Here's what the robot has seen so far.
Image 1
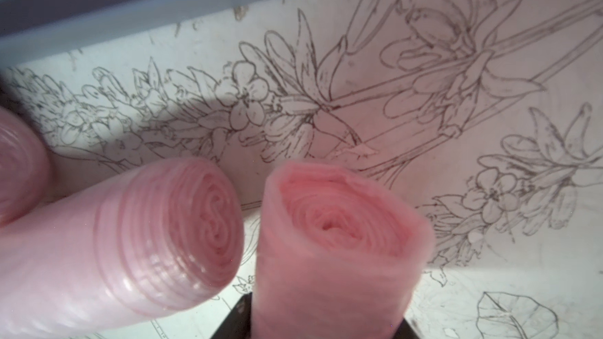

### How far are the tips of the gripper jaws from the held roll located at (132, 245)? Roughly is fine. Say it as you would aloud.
Seven centimetres.

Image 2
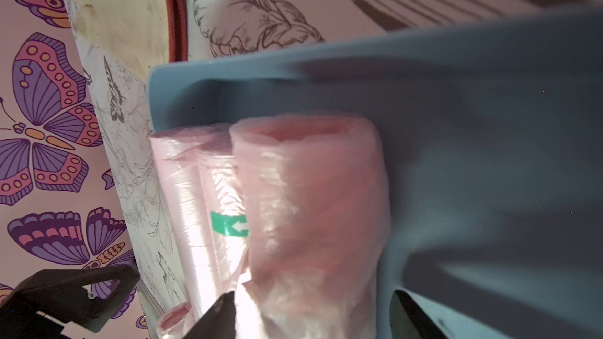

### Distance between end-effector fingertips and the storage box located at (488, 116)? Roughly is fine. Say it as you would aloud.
Nine centimetres.

